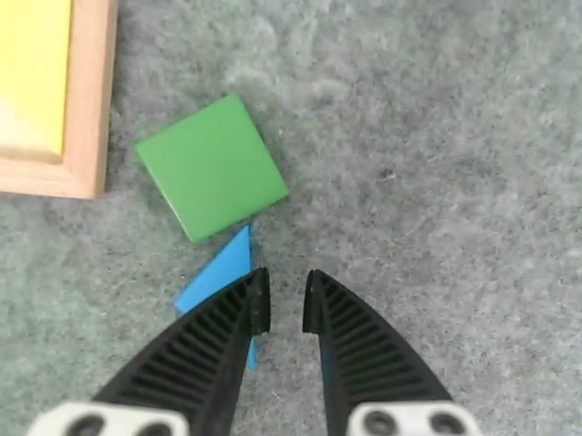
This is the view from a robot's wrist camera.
Q1. When you look at this photo, can you tell me which of the two, the grey mat at column 436, row 136 or the wooden tray at column 86, row 109, is positioned farther away from the camera that took it?
A1. the grey mat

Q2. When you look at this photo, can you tell me which of the two, the surface at column 556, row 61 or the surface at column 108, row 97, is positioned farther away from the camera that took it?
A2. the surface at column 556, row 61

Q3. Is it the case that the blue triangle at column 219, row 277 lies farther from the camera than the surface at column 439, row 341? True or false?
A3. false

Q4. Could you tell me how far apart the blue triangle at column 219, row 277 and the grey mat at column 436, row 136 really are? (in m)
A4. roughly 0.089 m

Q5. Which lies at a shorter distance from the camera: the surface at column 525, row 147 or the green square at column 211, row 165?
A5. the green square at column 211, row 165

